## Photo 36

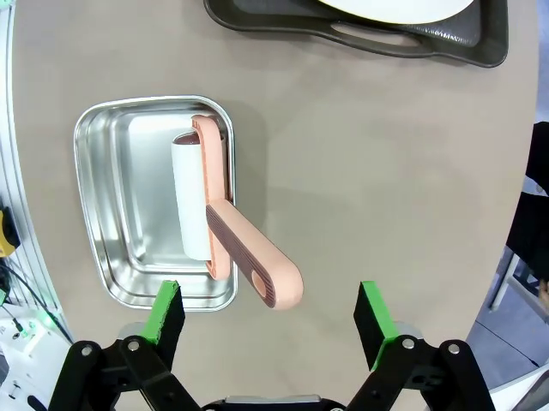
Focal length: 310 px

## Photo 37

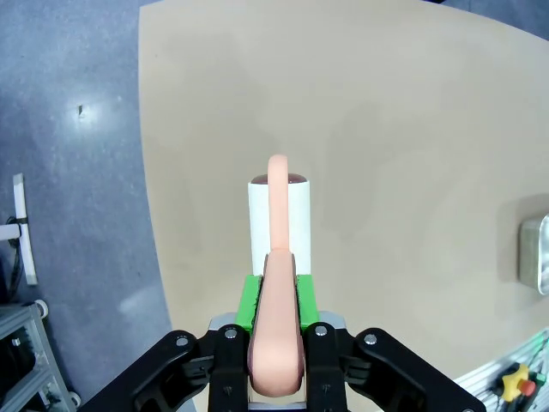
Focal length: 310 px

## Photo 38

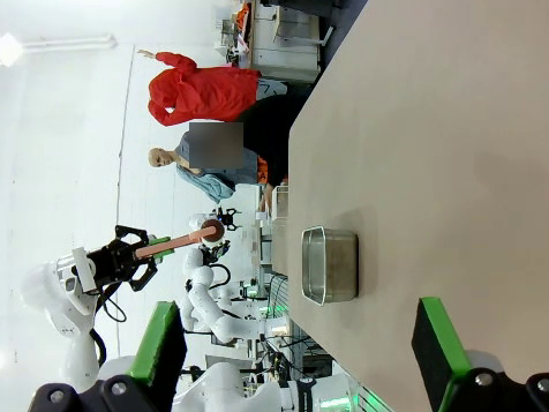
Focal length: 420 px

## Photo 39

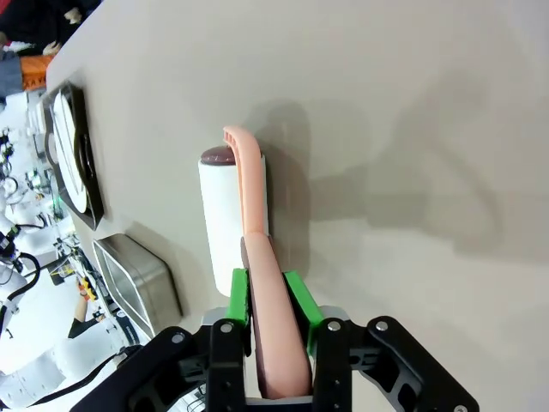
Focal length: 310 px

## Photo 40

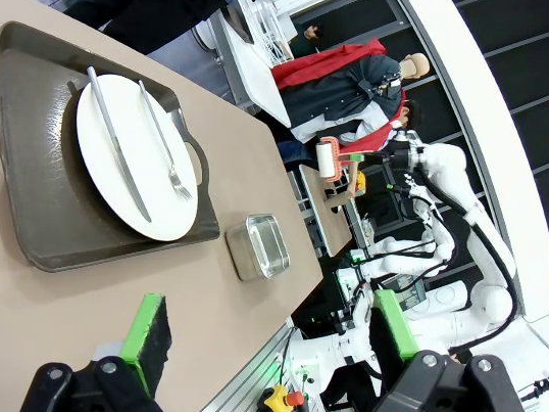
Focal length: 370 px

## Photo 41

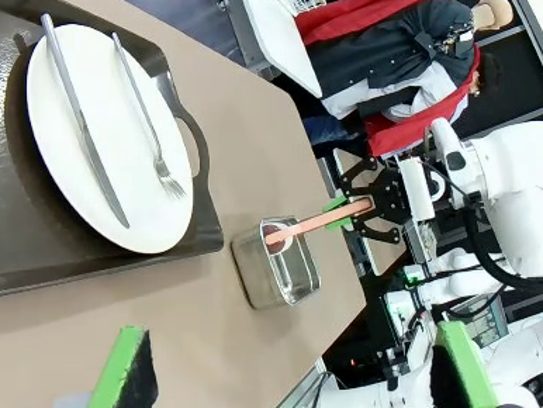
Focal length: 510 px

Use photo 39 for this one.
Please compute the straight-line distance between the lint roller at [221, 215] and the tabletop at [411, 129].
13.0 centimeters
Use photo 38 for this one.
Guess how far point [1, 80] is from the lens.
432.0 centimeters
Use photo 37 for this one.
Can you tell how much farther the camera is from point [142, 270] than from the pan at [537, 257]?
73.3 centimeters
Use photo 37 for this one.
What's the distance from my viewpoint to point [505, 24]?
39.7 centimeters
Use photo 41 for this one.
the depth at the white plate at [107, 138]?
50.8 centimeters
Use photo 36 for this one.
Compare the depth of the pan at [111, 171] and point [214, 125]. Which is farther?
the pan at [111, 171]
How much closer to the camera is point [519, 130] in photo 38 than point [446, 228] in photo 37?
10.4 centimeters
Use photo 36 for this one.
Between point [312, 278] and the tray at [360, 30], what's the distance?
25.3 centimeters
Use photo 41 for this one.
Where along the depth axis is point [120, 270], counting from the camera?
45.1 centimeters
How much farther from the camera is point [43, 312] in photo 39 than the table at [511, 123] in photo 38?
224.0 centimeters
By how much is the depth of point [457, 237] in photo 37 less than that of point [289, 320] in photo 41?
41.2 centimeters
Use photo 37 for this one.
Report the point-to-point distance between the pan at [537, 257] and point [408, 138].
28.2 centimeters
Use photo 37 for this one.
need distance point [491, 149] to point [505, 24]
28.3 centimeters
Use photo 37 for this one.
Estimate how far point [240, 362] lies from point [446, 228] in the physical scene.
37.2 centimeters
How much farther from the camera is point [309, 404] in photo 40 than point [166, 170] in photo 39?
79.4 centimeters
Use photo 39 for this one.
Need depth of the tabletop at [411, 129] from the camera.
14.2 centimeters
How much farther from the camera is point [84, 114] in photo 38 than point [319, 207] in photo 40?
228.4 centimeters
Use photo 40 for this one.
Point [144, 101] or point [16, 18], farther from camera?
point [144, 101]
